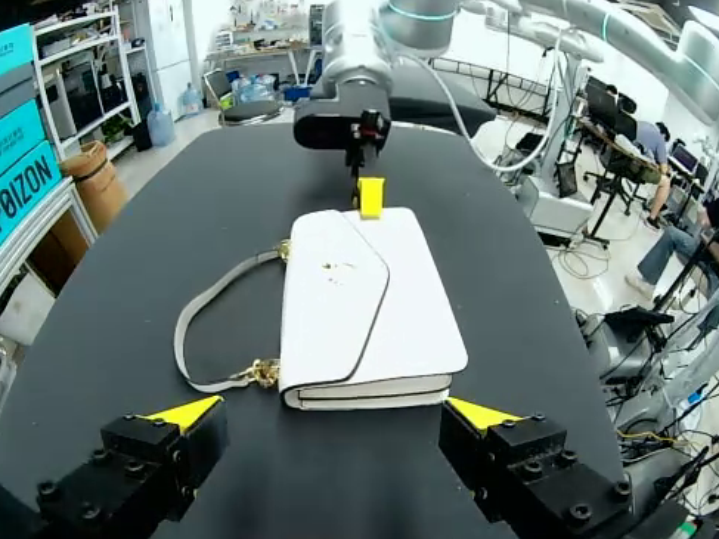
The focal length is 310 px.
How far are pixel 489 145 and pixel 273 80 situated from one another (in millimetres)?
2817

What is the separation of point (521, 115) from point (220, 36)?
4835 mm

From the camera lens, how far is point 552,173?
1756 mm

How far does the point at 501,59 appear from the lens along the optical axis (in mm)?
3510

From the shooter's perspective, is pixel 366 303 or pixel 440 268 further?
pixel 440 268

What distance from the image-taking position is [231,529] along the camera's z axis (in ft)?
0.49

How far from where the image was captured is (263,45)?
372.4 cm

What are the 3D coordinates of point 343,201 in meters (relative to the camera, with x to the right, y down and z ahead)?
(-0.022, -0.098, 0.443)

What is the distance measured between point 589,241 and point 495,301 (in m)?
2.17

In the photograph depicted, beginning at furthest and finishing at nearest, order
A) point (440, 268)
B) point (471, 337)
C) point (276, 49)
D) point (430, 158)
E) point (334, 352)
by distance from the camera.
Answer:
point (276, 49) → point (430, 158) → point (440, 268) → point (471, 337) → point (334, 352)

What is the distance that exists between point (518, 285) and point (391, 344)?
0.22m

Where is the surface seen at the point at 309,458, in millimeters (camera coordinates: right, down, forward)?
(-35, 139, 198)

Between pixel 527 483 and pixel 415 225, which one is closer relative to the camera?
pixel 527 483

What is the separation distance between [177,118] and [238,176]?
4.08m

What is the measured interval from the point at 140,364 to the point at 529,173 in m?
2.32

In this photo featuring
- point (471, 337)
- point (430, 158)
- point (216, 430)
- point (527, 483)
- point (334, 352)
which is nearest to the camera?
point (527, 483)

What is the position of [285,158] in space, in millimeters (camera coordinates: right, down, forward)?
(-134, -209, 548)

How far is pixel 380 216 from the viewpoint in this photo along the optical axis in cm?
32.6

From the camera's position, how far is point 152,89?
2684mm

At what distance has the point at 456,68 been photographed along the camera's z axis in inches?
146.76

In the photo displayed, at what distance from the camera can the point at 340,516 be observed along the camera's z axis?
0.549 ft

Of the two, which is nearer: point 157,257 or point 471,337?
point 471,337

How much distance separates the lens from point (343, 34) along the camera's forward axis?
1.178 ft
